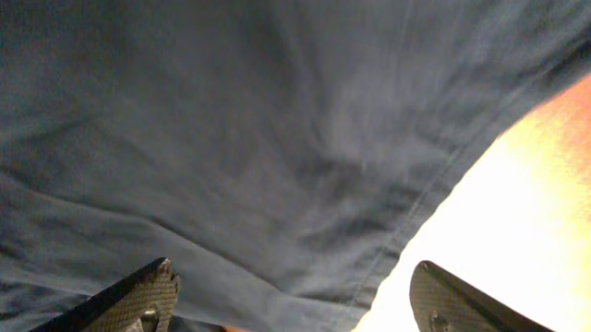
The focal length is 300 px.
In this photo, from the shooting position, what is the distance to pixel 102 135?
0.182 m

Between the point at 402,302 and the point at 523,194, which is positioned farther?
the point at 402,302

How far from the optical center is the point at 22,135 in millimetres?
189

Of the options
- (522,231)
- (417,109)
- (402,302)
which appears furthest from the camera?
(402,302)

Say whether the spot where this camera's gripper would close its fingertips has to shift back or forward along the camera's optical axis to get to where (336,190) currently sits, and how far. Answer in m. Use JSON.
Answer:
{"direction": "forward", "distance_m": 0.083}

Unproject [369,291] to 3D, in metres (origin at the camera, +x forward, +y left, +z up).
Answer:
(0.209, -0.054, -0.089)

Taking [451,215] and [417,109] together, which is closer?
[417,109]

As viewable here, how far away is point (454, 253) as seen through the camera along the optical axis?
186 mm

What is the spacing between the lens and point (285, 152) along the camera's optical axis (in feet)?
0.562

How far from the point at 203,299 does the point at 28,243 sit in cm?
13.4

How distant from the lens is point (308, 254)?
202mm

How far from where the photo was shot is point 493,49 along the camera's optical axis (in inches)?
5.33

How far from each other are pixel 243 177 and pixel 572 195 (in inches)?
7.19

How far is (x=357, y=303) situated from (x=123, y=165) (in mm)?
186

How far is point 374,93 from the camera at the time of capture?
15.1 centimetres

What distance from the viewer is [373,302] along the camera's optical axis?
21.3 centimetres

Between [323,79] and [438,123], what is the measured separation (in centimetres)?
6.3

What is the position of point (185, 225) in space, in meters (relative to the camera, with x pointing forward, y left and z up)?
(0.204, 0.074, -0.041)

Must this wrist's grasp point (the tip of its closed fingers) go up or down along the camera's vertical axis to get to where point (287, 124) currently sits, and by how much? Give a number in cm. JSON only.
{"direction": "up", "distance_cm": 5.7}

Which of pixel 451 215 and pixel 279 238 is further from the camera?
pixel 279 238

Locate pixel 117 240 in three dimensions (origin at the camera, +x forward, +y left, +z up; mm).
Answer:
(216, 127, -55)

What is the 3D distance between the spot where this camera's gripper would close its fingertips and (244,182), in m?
0.097

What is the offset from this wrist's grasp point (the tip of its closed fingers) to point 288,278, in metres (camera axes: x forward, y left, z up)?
(0.118, 0.003, -0.046)

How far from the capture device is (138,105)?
0.170m

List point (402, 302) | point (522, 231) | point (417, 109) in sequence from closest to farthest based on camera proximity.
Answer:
1. point (417, 109)
2. point (522, 231)
3. point (402, 302)

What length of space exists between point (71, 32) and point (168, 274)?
0.480ft
